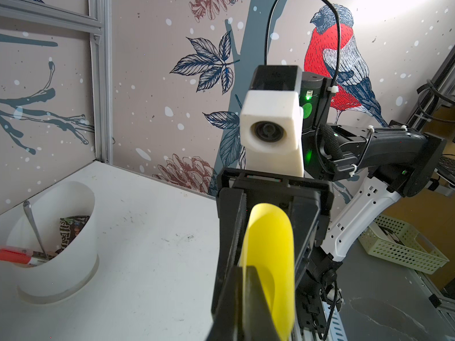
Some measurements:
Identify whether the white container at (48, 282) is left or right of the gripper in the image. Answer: left
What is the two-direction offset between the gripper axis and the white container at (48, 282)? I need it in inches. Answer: left: 13.0 and down: 8.7
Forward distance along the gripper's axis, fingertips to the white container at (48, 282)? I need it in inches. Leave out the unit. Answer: 5.6
